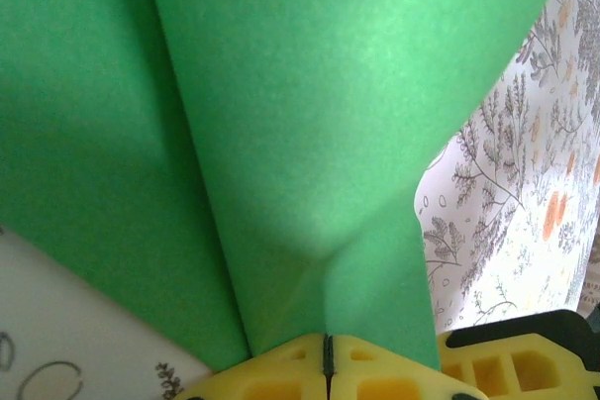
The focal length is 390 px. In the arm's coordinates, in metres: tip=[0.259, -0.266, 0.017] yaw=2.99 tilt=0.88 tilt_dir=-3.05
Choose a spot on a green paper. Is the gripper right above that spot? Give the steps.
Green paper: at (327, 85)
Spot straight below the gripper: (314, 347)
Offset right in the image ≈ -0.006 m (measured parallel to the ground, though from here the point appears right of the landing spot)
Offset up in the image ≈ 0.062 m
Image right, in the arm's axes = (cos(yaw), sin(yaw)) = (cos(2.99), sin(2.99)) = (-0.989, 0.151)
Image up, in the arm's axes = (-sin(yaw), cos(yaw)) = (-0.151, -0.989)
Move = offset right × image right + offset up × image up = -0.006 × (-0.989, 0.151) + 0.062 × (-0.151, -0.989) = (-0.003, -0.062) m
Target = tip + move = (0.259, -0.266) + (-0.003, -0.062) = (0.256, -0.328) m
Length of the move = √((-0.003)² + (-0.062)²) = 0.062 m
Lined up (within 0.02 m)? 0.062 ≥ 0.02, so no
